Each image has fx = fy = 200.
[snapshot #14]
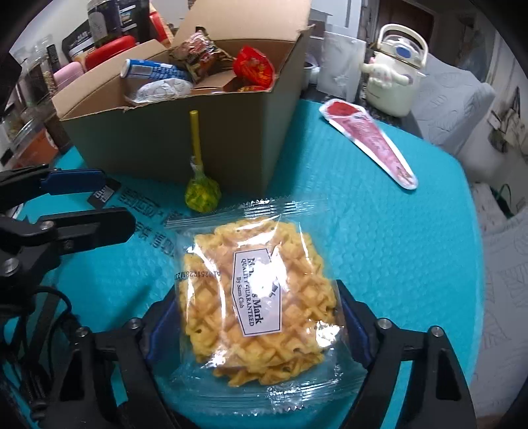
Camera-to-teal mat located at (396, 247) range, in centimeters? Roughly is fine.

13 centimeters.

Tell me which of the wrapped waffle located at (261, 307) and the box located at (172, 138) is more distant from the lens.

My answer is the box.

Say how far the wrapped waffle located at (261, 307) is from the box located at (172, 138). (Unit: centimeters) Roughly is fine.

Around 11 centimeters, point to point.

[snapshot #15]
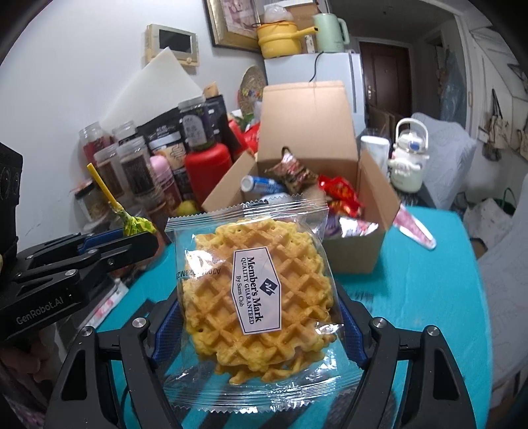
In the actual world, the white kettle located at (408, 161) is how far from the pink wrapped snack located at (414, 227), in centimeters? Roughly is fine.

They're about 19 centimeters apart.

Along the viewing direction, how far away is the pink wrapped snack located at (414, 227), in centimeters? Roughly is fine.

It's 31 centimeters away.

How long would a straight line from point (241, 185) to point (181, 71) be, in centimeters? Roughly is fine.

I'd say 50 centimeters.

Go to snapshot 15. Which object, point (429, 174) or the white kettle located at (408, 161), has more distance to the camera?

Point (429, 174) lies farther out.

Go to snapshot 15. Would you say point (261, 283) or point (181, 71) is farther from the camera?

Looks like point (181, 71).

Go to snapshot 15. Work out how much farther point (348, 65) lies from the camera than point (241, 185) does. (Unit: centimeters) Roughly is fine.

Approximately 33 centimeters.

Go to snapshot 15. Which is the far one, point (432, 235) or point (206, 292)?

I'd go with point (432, 235).

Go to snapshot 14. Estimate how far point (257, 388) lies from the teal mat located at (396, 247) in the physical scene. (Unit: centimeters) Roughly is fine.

roughly 13 centimeters

